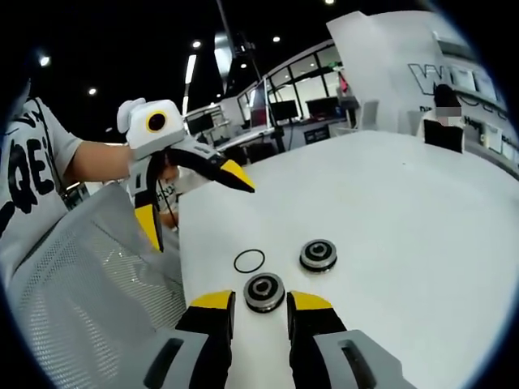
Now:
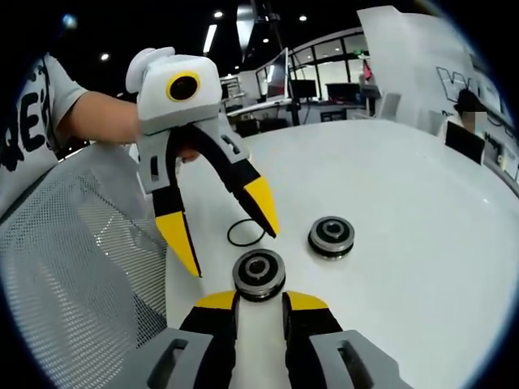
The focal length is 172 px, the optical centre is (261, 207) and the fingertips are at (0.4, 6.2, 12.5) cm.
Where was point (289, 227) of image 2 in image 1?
[284, 251]
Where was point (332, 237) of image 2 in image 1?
[318, 256]
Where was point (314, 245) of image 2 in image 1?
[304, 264]
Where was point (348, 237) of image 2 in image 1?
[331, 254]
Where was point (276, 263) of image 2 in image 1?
[276, 282]
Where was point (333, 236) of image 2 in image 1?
[319, 255]
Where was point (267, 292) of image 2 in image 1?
[272, 304]
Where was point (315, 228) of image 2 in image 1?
[304, 251]
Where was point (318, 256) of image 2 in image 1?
[309, 272]
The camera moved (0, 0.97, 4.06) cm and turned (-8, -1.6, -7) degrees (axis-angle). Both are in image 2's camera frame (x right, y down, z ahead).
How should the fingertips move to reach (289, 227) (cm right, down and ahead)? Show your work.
Match in image 1: (284, 251)
Lens distortion: small
Corrected for the turn = (284, 251) rotated by (8, 1.6, 7) degrees = (284, 229)
Disparity in x = 284 - 289 = -5 px, too small to triangulate
Estimated depth ~ 18.7 cm
Right of the camera ~ 3.2 cm
Down from the camera ~ 2.2 cm
Offset = (right, down, depth) - fingertips = (3.2, 2.2, 18.7) - (0.4, 6.2, 12.5) = (2.8, -4.0, 6.2) cm
Between the fingers? no
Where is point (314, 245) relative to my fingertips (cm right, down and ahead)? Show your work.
Match in image 1: (304, 264)
Lens distortion: small
Corrected for the turn = (304, 264) rotated by (8, 1.6, 7) degrees = (302, 244)
Disparity in x = 302 - 314 = -12 px
Pixels from centre = 302 - 261 = 41 px
Depth = (focal length * move right - pixels from centre * move ahead) / disparity = (172 * 0 - 41 * 4.06) / (-12) = (0 - 166.46) / (-12) = -166.46 / (-12) = 13.9 cm
Right of the camera ~ 4.5 cm
Down from the camera ~ 3.2 cm
Offset = (right, down, depth) - fingertips = (4.5, 3.2, 13.9) - (0.4, 6.2, 12.5) = (4.1, -3.0, 1.4) cm
Between the fingers? no
